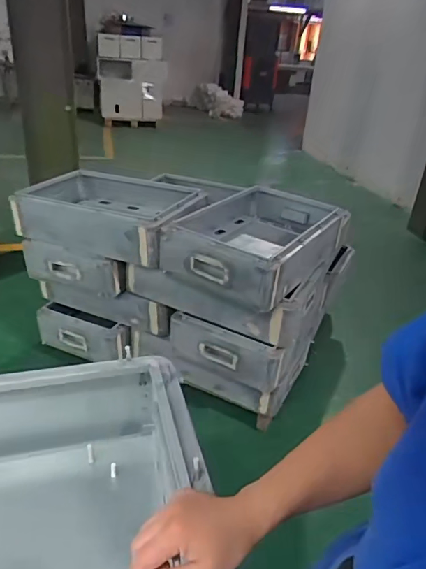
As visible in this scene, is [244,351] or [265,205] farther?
[265,205]

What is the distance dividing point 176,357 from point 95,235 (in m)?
0.521

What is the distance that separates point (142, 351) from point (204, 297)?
48.6 cm

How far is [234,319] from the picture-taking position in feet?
4.818

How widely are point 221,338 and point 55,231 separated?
27.68 inches

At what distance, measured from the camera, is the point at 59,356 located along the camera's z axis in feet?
6.263

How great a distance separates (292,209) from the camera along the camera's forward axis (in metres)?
1.814

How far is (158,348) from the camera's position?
1697 mm

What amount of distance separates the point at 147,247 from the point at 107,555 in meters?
1.020

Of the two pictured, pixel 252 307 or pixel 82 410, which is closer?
pixel 82 410

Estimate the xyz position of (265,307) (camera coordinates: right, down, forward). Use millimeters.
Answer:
(153, 66, 1286)

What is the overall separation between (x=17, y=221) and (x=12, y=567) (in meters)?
1.362

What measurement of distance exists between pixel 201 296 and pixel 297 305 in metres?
0.307

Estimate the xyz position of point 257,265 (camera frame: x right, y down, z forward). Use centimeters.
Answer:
(12.8, -5.4, 128.3)

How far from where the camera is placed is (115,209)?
186.2 cm

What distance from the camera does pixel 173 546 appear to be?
0.349 m

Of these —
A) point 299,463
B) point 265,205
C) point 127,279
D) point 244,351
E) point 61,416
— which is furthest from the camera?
point 265,205

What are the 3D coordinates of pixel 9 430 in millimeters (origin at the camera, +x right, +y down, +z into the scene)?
(-295, 211, 643)

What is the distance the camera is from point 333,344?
2.154 meters

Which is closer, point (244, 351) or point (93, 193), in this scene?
point (244, 351)

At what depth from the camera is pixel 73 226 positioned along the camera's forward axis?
1520mm

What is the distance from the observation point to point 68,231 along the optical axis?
1.547 metres

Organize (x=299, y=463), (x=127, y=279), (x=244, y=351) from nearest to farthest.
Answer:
(x=299, y=463), (x=244, y=351), (x=127, y=279)
